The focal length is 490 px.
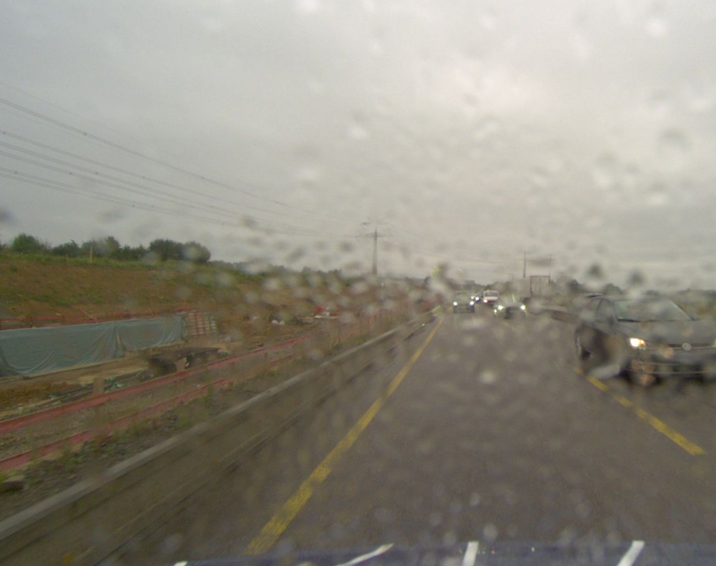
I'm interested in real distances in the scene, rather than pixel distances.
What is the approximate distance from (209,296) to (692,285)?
2187 inches

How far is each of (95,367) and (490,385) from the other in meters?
38.3

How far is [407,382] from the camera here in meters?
9.32

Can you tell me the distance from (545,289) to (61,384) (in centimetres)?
4954

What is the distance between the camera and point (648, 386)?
23.9 ft

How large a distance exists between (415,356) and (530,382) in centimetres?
502

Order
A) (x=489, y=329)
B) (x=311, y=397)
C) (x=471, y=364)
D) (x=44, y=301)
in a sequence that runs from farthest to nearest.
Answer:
1. (x=44, y=301)
2. (x=489, y=329)
3. (x=471, y=364)
4. (x=311, y=397)

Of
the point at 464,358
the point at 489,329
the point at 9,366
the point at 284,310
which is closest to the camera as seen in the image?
the point at 464,358

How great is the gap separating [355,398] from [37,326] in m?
37.7

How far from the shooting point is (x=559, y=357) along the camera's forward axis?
11261 millimetres

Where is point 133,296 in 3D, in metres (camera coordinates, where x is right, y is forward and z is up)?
(-20.62, 54.73, -1.36)

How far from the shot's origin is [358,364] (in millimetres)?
9905

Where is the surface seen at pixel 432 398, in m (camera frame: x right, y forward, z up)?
(1.27, 7.70, -1.85)

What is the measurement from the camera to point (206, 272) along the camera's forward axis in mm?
76292

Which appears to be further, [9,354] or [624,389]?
[9,354]

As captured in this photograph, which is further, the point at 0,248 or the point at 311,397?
the point at 0,248

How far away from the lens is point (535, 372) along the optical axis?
940cm

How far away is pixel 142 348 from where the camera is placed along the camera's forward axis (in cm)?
4554

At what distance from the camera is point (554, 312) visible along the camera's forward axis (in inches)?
1084

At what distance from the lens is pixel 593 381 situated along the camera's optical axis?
8122 millimetres

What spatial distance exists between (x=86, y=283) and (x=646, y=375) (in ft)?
173

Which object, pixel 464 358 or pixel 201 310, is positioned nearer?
pixel 464 358

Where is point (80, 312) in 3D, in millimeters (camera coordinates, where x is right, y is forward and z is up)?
(-21121, 46039, -2471)
